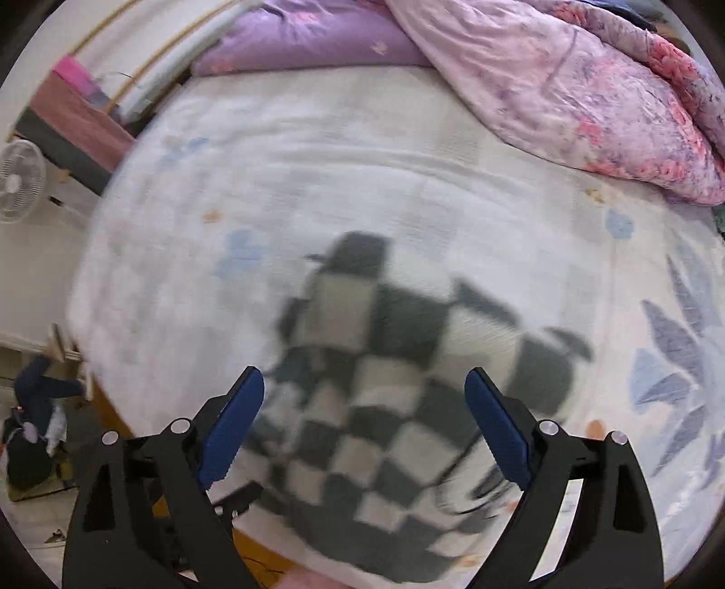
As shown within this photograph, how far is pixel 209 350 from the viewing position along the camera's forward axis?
14.75 inches

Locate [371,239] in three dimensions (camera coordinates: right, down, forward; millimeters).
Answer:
(12, -70, 348)

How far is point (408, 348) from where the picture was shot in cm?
31.0

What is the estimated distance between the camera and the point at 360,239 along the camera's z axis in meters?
0.351

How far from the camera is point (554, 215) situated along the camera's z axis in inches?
12.33

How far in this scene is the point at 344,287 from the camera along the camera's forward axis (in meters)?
0.341

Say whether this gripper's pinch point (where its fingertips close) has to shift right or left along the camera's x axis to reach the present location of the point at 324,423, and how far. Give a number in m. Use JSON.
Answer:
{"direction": "left", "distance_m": 0.045}

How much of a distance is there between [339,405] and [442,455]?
0.134 metres

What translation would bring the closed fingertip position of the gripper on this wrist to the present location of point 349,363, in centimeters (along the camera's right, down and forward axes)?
(-1.5, 4.3, 18.9)

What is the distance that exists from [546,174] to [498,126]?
4.35 inches

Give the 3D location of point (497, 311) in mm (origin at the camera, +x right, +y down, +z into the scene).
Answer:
(159, 19, 299)

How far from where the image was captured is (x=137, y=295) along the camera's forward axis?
440 millimetres

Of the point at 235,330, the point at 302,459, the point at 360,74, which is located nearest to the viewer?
the point at 302,459

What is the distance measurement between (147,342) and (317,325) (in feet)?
1.174

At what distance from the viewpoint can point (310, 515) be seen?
27.5cm

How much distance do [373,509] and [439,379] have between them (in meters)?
0.181

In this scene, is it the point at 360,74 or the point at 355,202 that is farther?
the point at 360,74

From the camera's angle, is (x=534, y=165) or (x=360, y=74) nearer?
(x=534, y=165)

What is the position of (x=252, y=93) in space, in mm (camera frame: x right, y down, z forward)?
(-271, -499, 521)

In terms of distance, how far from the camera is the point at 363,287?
0.337 metres

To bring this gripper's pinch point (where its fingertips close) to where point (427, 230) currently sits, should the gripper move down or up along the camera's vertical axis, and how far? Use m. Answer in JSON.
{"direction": "up", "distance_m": 0.118}

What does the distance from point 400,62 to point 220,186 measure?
434 mm

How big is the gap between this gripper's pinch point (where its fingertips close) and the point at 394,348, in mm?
189

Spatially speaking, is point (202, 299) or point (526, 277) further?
point (202, 299)

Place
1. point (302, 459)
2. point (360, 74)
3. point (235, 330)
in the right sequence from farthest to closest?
point (360, 74), point (235, 330), point (302, 459)

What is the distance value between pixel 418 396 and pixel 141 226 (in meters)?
0.667

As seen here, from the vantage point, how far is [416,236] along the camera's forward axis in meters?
0.341
